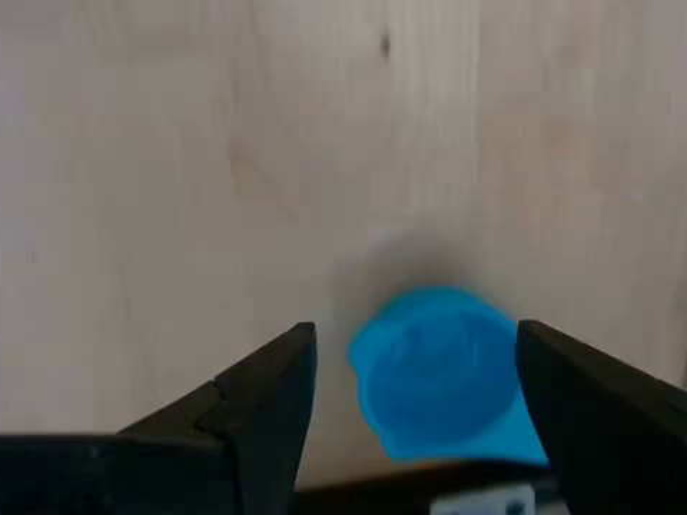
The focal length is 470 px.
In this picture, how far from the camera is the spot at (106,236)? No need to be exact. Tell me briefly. Close to 0.17 m.
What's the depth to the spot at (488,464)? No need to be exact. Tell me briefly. 0.22 m.
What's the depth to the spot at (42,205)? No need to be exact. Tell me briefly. Somewhere near 0.17 m.
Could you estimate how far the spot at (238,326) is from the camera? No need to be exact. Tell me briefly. I'd estimate 0.19 m.
